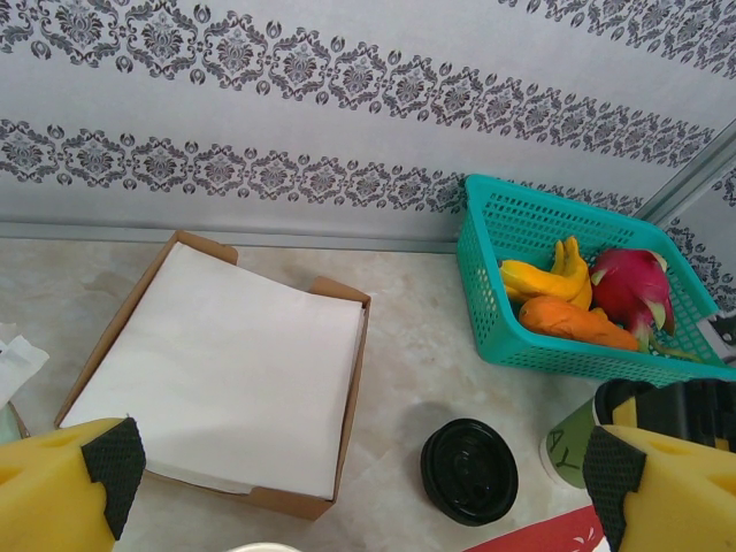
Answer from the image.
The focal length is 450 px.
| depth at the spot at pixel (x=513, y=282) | 54 centimeters |
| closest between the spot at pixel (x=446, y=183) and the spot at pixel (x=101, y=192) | The spot at pixel (x=101, y=192) |
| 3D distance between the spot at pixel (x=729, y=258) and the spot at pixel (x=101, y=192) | 85 centimeters |
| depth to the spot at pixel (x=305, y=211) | 58 centimeters |
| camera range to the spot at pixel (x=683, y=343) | 60 centimeters |
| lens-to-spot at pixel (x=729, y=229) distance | 67 centimeters |
